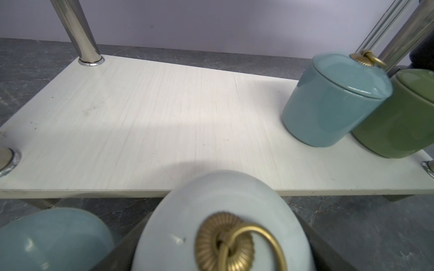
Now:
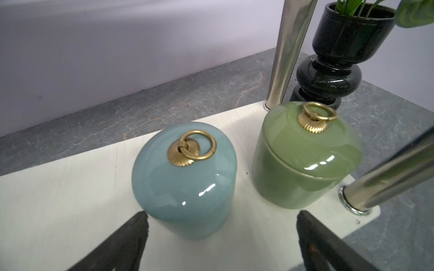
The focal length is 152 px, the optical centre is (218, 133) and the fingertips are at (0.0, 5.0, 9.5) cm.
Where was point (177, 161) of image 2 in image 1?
[359, 62]
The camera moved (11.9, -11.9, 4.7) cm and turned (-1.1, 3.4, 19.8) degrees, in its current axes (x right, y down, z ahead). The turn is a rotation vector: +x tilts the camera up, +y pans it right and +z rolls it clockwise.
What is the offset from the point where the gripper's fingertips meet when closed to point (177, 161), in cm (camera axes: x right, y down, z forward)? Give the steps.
In image 1: (359, 62)
Lens distortion: small
Corrected for the turn = (359, 62) rotated by (1.1, -3.4, -19.8) degrees = (314, 21)
Shift in y = 21 - 161 = -140 px
Pixels from centre = 21 - 133 = -112 px
Depth = (focal length × move down - pixels from centre × move ahead) / shift = (152 × (-11.9) - (-112) × 4.7) / (-140) = (-1808.8 - (-526.4)) / (-140) = -1282.4 / (-140) = 9.2 cm
Right of the camera = (x - centre x) × depth / focal length = (177 - 218) × 9.2 / 152 = -2.5 cm
Down from the camera = (y - centre y) × depth / focal length = (161 - 133) × 9.2 / 152 = 1.7 cm
Offset = (right, down, depth) - fingertips = (-2.5, 1.7, 9.2) - (0.0, 5.0, 9.5) = (-2.5, -3.3, -0.3) cm
Would the fingertips close on that exact spot? no
